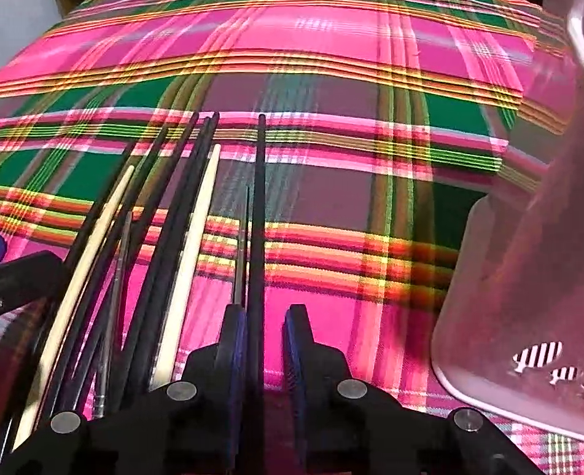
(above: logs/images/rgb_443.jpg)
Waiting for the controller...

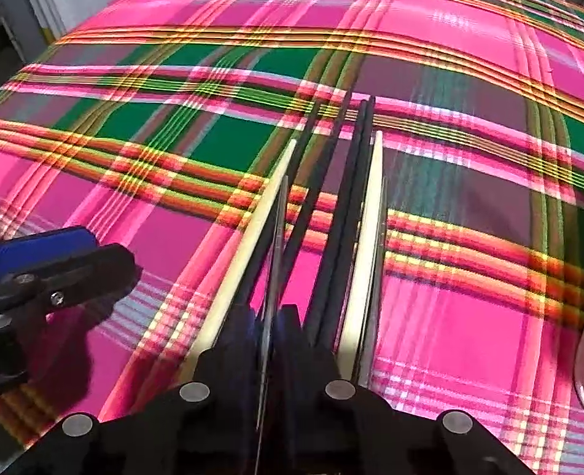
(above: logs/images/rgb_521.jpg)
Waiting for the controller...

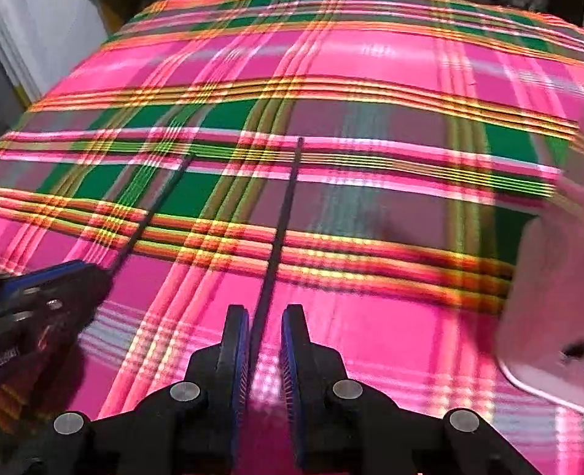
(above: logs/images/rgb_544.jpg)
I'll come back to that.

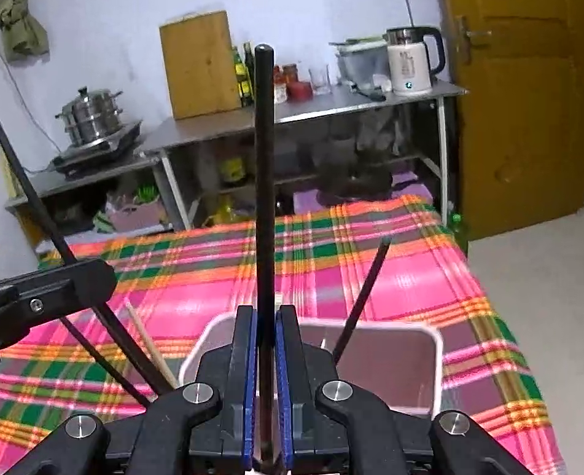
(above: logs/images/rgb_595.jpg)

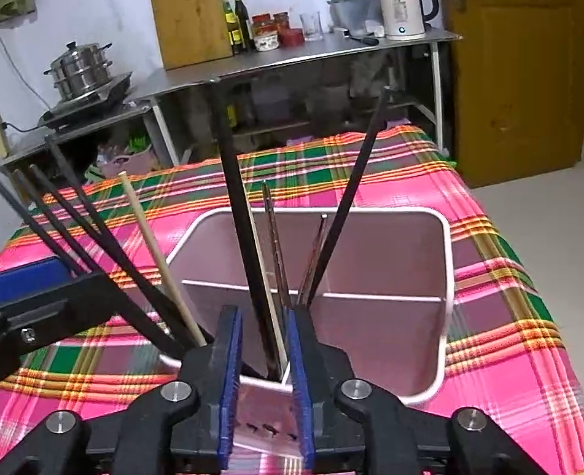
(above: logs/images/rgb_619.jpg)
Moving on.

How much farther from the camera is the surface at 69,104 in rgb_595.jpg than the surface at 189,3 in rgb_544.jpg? 74 centimeters
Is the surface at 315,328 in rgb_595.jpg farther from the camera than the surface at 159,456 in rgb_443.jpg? Yes
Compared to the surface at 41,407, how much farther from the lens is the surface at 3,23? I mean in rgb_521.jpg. 124 centimeters
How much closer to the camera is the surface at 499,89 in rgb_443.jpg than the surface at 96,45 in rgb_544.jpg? 94 centimeters
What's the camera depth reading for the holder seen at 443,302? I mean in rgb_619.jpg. 16 centimeters
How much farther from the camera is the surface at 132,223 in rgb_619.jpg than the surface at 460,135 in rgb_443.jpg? 33 centimeters
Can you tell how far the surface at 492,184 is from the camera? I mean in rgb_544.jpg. 20 centimeters
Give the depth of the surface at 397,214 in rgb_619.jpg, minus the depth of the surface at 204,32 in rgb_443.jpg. -8 centimeters
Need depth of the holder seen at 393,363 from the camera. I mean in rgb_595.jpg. 22 centimeters
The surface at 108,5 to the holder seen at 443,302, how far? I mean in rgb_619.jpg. 177 centimeters
